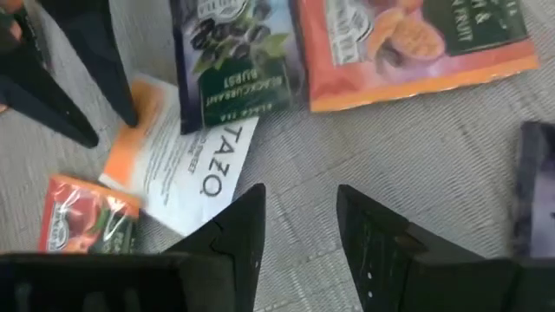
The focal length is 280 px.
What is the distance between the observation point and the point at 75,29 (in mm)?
106

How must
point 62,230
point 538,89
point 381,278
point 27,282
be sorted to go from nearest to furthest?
1. point 27,282
2. point 381,278
3. point 538,89
4. point 62,230

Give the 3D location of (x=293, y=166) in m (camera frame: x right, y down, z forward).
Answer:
(0.007, 0.005, 0.118)

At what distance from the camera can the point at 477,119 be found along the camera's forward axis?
9.8 cm

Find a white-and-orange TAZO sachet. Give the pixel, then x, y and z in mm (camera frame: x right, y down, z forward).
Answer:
(187, 169), at (-42, 6, 132)

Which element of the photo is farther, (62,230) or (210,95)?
(62,230)

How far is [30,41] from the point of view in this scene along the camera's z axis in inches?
7.05

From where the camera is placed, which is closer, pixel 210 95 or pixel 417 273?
pixel 417 273

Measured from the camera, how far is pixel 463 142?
0.099 metres

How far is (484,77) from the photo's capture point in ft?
0.316

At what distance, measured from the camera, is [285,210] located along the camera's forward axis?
11.7 centimetres

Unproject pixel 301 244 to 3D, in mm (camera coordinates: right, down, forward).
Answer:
(10, 36, 114)

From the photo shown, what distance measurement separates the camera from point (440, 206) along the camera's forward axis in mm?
99

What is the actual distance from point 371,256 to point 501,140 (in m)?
0.063

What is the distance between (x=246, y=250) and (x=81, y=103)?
0.150 m

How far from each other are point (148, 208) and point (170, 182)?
17 mm

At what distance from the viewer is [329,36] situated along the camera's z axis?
11.5 cm

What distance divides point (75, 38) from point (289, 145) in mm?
93
